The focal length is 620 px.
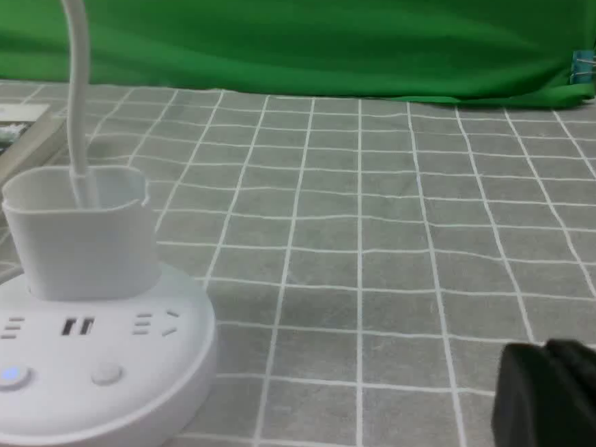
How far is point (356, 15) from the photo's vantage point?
1.919ft

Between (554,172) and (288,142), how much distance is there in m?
0.220

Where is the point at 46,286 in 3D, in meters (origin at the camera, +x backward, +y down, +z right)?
(-0.305, 0.031, -0.123)

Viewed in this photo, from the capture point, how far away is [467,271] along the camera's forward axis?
1.284 ft

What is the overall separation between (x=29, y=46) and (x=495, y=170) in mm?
469

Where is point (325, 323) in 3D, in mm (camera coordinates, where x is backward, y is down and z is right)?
(-348, 57, 15)

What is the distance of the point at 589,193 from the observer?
1.559 ft

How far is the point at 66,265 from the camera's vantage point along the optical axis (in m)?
0.299

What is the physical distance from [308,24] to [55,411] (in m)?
0.441

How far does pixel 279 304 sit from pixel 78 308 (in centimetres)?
11.1

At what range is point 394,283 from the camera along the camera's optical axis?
379mm

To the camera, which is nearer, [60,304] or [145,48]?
[60,304]

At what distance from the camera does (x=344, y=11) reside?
584 mm

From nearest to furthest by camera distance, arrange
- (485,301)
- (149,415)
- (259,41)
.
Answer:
1. (149,415)
2. (485,301)
3. (259,41)

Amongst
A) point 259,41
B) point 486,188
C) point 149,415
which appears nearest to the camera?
point 149,415

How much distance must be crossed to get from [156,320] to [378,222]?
0.187 meters

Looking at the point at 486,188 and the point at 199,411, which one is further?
the point at 486,188

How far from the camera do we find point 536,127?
568 millimetres

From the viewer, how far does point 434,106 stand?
1.974ft

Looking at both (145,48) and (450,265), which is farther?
(145,48)

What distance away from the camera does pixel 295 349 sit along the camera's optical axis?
33.1 centimetres

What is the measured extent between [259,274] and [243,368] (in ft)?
0.252

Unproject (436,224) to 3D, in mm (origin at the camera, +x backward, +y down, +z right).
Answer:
(-434, 0, 97)
